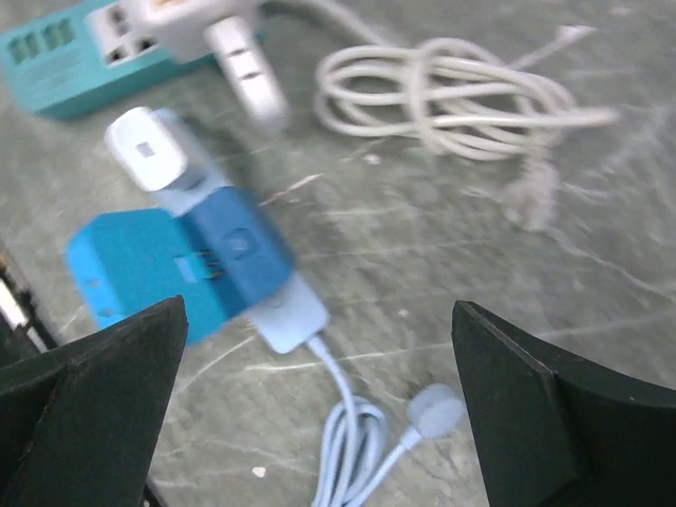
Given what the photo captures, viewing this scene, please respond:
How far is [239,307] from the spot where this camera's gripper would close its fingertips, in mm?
102

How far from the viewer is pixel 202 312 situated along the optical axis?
209 millimetres

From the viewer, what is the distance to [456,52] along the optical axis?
0.285 meters

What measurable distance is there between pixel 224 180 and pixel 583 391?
255 mm

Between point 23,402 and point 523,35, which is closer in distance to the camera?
point 23,402

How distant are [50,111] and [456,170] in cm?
27.0

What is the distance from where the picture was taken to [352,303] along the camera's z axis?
1.087ft

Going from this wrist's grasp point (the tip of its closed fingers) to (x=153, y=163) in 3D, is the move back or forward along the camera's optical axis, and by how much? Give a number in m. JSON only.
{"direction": "forward", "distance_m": 0.096}

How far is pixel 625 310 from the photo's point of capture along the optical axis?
0.342 meters

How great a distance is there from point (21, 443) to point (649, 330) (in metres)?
0.396

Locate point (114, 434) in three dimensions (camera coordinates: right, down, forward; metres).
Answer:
(-0.050, 0.040, 0.101)

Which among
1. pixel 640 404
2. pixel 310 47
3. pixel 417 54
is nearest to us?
pixel 640 404

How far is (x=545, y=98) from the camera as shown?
0.286 metres

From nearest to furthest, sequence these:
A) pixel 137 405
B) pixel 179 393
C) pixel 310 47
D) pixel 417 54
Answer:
pixel 137 405 < pixel 417 54 < pixel 310 47 < pixel 179 393

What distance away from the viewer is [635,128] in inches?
12.82

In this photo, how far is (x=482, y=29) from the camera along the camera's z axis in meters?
0.313

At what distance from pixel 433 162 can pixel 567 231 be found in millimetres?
112

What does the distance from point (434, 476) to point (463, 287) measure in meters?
0.148

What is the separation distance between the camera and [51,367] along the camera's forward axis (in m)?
0.088

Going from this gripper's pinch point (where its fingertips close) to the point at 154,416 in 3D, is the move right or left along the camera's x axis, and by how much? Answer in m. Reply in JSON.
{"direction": "left", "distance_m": 0.045}

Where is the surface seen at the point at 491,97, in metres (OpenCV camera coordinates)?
(0.107, -0.109, 0.318)

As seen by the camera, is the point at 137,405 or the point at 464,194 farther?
the point at 464,194

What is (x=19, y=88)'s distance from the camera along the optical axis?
276mm

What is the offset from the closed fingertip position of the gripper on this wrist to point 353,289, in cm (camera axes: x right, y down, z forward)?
(1.7, 0.8, 18.1)

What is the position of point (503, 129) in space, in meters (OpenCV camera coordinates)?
(0.114, -0.085, 0.314)

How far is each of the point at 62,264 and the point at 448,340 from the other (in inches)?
11.05

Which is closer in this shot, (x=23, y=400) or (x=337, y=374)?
(x=23, y=400)
